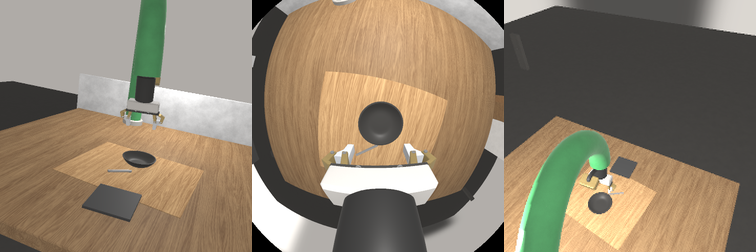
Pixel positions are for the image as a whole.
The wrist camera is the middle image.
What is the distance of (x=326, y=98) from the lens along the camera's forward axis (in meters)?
0.211

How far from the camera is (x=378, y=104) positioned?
20.3cm

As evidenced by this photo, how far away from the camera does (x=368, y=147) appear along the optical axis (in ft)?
0.816

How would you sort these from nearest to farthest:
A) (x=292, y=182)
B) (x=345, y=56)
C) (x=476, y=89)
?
(x=345, y=56) < (x=476, y=89) < (x=292, y=182)

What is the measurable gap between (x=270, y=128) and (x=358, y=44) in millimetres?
443

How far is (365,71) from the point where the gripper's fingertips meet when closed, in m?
0.174

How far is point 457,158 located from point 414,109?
28.0 centimetres

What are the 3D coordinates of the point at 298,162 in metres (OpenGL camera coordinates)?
(-0.297, -0.135, -0.264)

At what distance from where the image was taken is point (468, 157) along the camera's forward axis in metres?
0.287

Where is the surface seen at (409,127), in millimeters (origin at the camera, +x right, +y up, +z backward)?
(79, -4, -238)

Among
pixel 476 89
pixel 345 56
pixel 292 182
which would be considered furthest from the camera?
pixel 292 182

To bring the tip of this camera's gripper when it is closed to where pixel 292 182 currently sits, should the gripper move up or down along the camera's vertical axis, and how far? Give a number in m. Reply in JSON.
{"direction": "down", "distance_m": 0.249}

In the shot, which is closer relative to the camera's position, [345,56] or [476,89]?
[345,56]

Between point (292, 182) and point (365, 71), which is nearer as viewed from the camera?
point (365, 71)

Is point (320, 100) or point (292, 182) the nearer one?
point (320, 100)

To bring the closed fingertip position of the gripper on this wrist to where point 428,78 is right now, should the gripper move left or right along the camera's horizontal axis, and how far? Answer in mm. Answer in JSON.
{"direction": "right", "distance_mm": 126}

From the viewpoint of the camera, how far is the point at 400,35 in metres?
0.173

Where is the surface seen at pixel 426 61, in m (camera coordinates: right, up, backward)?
(0.126, 0.166, -0.194)

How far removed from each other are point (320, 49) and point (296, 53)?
0.095 m

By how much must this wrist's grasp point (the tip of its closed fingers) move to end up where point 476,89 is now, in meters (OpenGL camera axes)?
(0.359, 0.161, -0.087)

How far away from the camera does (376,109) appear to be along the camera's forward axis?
218mm

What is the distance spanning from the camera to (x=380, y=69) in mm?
200

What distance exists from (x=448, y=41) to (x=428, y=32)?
3.02 inches

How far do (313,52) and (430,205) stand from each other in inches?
116.16

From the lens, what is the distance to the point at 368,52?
0.187 m

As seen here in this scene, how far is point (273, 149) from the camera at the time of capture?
9.83 inches

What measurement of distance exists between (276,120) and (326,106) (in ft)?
0.802
